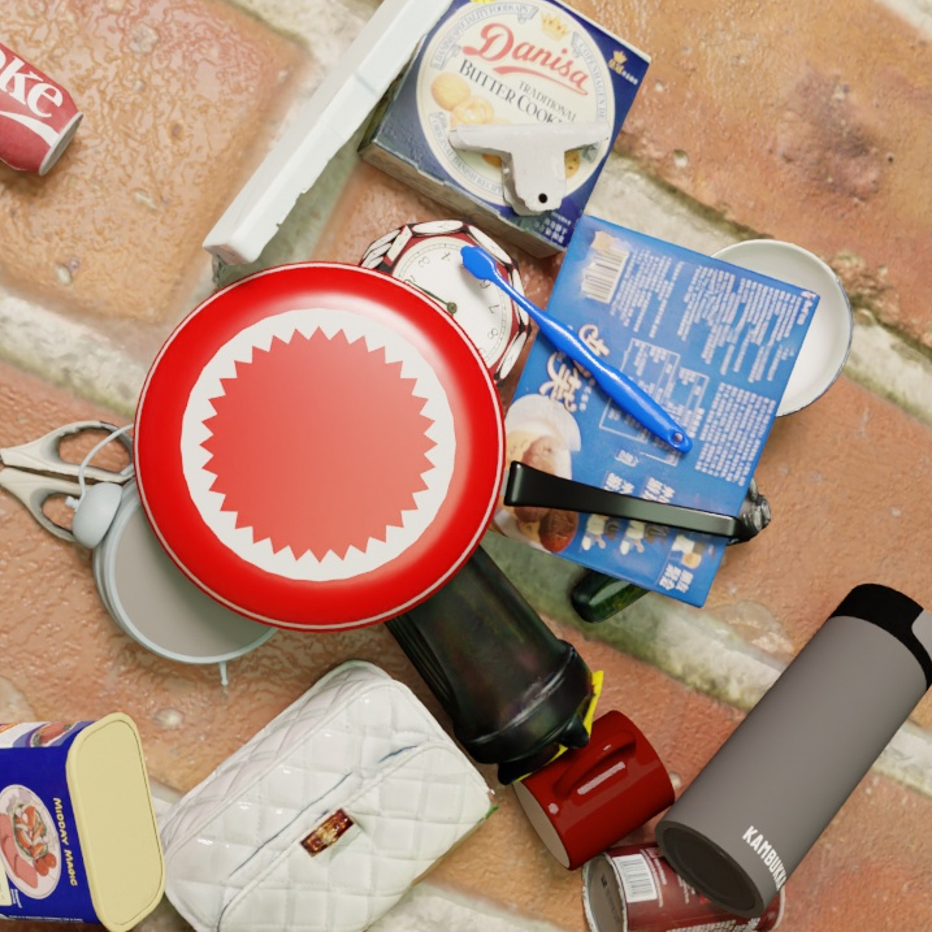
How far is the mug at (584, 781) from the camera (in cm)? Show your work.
Edges: (535, 832), (653, 748)
True size ≈ 9.5 cm
Apparent size = sqrt((653 - 535)^2 + (832 - 748)^2) = 145 px
Focal length ≈ 1190 px
Depth = focal length * true size / apparent size = 1190 * 9.5 / 145 = 78.0 cm
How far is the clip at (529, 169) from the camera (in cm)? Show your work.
Edges: (448, 138), (610, 134)
True size ≈ 9.9 cm
Apparent size = sqrt((610 - 448)^2 + (138 - 134)^2) = 162 px
Depth = focal length * true size / apparent size = 1190 * 9.9 / 162 = 72.7 cm
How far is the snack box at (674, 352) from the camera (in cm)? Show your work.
Edges: (702, 254), (585, 568)
True size ≈ 21.1 cm
Apparent size = sqrt((702 - 585)^2 + (568 - 254)^2) = 335 px
Depth = focal length * true size / apparent size = 1190 * 21.1 / 335 = 75.0 cm
